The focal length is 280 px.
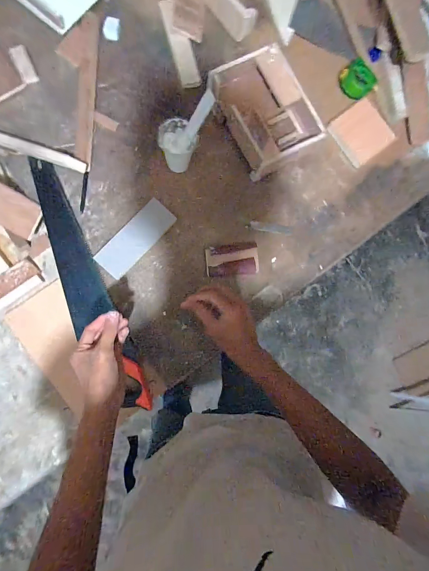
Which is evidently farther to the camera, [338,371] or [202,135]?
[338,371]

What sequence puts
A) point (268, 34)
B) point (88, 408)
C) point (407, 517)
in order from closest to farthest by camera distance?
point (88, 408)
point (268, 34)
point (407, 517)

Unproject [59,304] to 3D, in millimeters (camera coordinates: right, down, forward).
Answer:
(-332, 40, 606)

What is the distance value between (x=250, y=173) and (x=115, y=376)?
45.6 centimetres

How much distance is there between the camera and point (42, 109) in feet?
1.841

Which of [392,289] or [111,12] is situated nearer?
[111,12]

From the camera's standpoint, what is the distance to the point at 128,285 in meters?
0.560

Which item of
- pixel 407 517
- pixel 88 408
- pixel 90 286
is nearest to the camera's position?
pixel 88 408

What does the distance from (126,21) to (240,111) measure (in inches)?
13.44

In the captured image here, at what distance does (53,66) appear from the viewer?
0.567 m

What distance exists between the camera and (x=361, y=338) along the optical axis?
155.3 centimetres

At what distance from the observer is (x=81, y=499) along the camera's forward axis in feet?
1.144

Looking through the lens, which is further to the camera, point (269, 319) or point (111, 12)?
point (269, 319)

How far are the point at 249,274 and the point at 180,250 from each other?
14.8cm

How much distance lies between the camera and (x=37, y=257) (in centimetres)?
59.2

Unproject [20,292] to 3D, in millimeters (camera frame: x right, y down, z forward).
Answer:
(-398, 14, 581)

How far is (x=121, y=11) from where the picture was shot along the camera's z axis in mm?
588

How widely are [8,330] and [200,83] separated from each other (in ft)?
2.156

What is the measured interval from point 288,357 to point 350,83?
3.836 ft

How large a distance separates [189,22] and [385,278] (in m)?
1.486

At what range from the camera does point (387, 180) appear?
63.9 cm

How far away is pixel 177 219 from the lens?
585 mm

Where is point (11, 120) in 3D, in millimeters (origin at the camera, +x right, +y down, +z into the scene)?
(-394, -322, 550)
